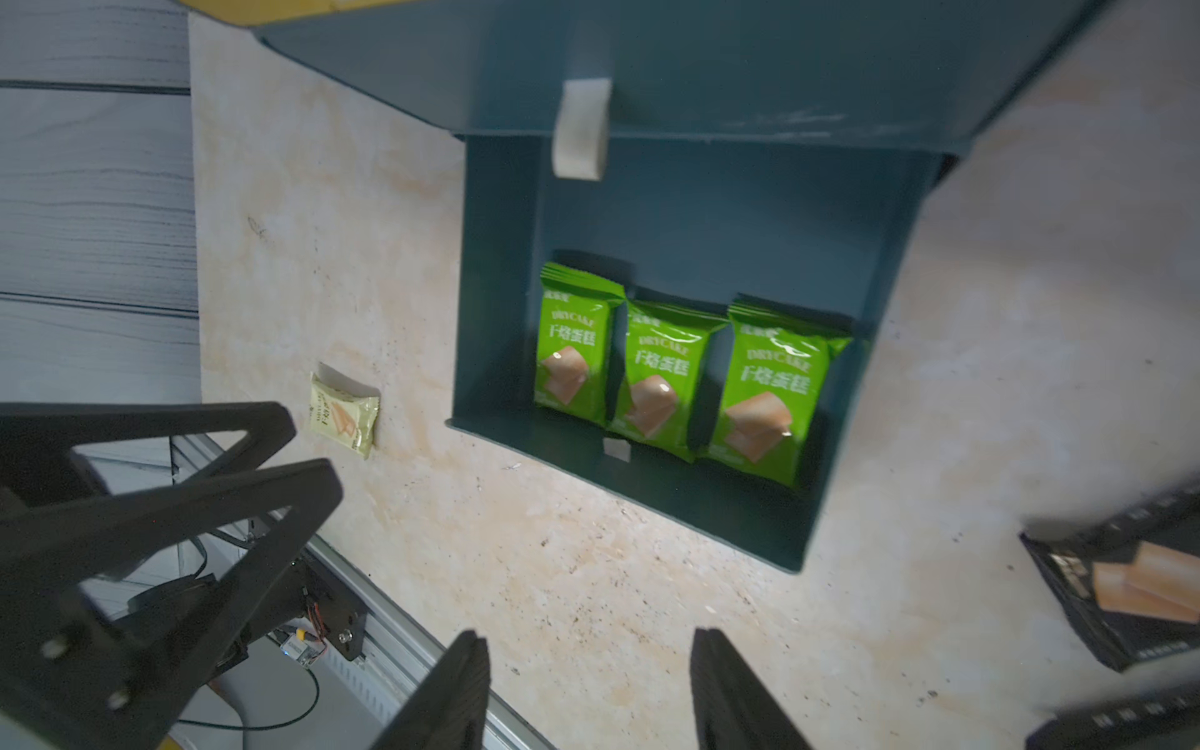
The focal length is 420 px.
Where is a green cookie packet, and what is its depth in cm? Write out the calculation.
Position in the image: (785, 350)
Opposite edges: (742, 470), (791, 318)
Span in the image = sqrt((791 - 742)^2 + (470 - 318)^2) = 160 px
True span: about 7.0 cm
Depth = focal length * true span / span in the image = 420 * 7.0 / 160 = 18.4 cm
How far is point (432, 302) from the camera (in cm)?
32.0
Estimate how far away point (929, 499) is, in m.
0.186
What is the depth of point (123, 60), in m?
0.424
